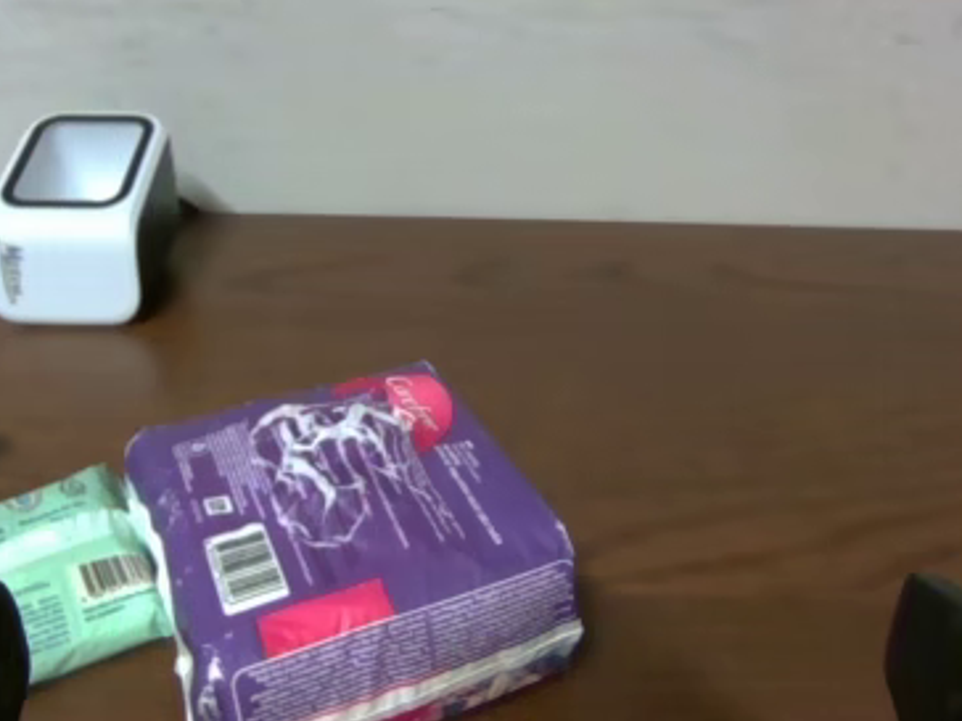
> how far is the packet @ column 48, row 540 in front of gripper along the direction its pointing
Approx. 6.5 inches
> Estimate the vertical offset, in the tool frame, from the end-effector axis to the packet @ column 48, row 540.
Down by 4.3 inches
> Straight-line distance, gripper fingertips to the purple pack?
Approx. 6.5 inches
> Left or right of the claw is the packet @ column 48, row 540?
Left
